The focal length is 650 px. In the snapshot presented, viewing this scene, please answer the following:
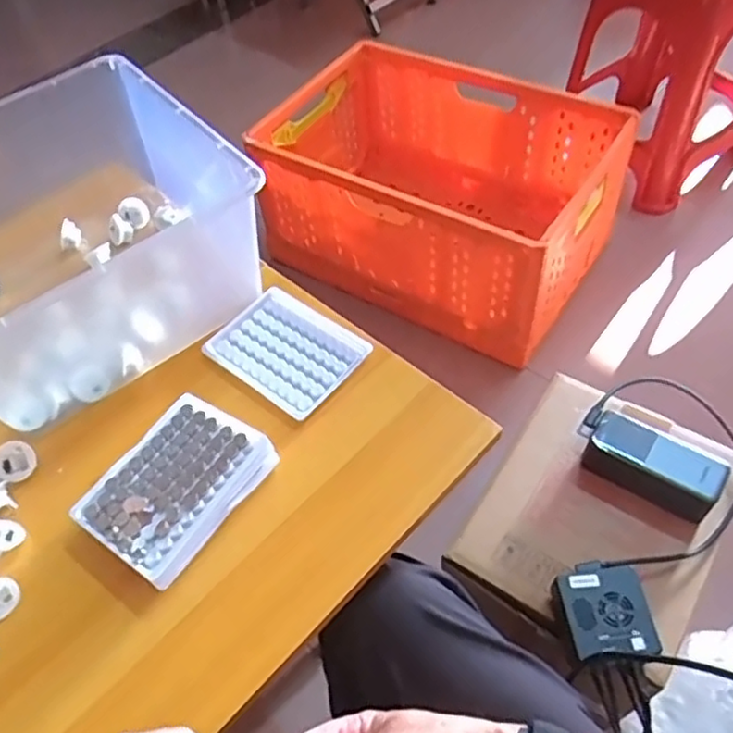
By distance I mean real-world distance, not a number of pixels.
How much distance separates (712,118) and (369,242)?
987 millimetres

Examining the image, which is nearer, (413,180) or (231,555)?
(231,555)

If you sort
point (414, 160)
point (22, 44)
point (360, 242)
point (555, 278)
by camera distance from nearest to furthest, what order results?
1. point (555, 278)
2. point (360, 242)
3. point (414, 160)
4. point (22, 44)

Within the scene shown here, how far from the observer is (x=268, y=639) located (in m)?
0.497

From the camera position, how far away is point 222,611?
1.607ft

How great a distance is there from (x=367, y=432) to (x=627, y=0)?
1021 millimetres

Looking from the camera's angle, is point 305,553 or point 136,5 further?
point 136,5

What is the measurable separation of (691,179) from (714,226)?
0.343ft

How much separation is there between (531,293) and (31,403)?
2.349 feet

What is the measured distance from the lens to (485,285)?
3.405 feet

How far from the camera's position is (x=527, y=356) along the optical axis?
1121 millimetres

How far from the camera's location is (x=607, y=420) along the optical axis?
0.680m

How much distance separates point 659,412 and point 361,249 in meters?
0.591

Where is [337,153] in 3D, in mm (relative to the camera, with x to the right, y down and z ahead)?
(-59, -432, 1323)

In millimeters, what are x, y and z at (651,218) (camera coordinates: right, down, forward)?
(544, -282, 1249)

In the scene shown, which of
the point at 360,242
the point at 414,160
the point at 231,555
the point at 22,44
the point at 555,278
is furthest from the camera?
the point at 22,44

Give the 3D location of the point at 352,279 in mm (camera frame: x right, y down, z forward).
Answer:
(-27, -161, 1213)

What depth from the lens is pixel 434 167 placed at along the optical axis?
133.2cm

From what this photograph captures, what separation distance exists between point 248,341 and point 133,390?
111 mm

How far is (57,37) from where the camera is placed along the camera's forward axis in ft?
7.394

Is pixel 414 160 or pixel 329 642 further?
pixel 414 160

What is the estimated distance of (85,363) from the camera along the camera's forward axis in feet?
1.938

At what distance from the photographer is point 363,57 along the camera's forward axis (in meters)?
1.232
